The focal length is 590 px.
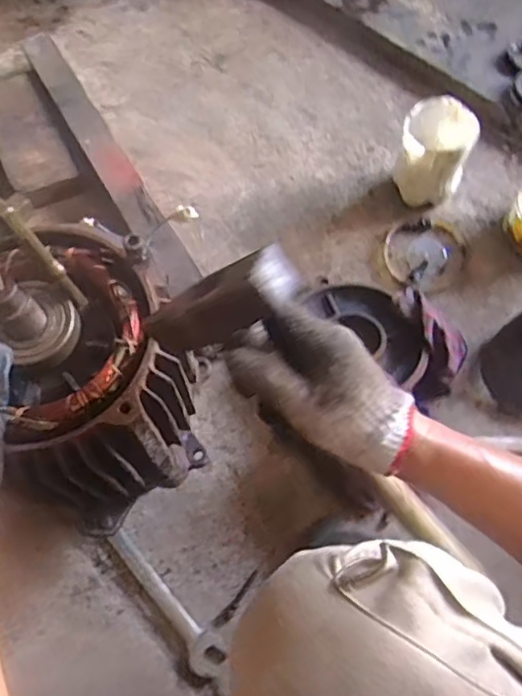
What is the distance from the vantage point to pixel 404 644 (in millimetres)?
234

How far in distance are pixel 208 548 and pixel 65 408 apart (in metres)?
0.322

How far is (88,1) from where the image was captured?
1.060 metres

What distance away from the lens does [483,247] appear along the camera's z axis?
0.846 meters

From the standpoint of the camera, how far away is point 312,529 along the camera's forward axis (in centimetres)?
70.1

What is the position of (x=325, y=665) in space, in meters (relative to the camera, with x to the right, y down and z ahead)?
(0.026, 0.127, 0.237)

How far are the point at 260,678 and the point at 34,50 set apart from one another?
97.9cm

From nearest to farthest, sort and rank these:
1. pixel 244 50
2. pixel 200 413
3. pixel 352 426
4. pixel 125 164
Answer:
pixel 352 426 < pixel 200 413 < pixel 125 164 < pixel 244 50

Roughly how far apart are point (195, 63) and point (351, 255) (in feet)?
1.450

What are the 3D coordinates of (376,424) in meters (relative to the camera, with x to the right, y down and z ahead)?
(0.073, 0.048, 0.374)

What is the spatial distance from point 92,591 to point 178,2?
94.8 centimetres

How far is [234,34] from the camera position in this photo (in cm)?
101.4

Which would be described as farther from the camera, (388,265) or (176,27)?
(176,27)

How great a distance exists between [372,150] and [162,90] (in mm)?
357

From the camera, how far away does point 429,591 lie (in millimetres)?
252

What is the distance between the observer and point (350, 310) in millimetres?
778

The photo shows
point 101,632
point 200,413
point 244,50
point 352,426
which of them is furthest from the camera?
point 244,50

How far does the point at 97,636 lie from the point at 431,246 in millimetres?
648

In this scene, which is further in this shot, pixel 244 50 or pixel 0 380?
pixel 244 50

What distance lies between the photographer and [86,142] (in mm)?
857

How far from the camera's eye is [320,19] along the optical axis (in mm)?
1019

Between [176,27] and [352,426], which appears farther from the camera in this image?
[176,27]

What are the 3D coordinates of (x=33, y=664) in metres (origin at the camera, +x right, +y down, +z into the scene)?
(-0.239, 0.332, 0.628)
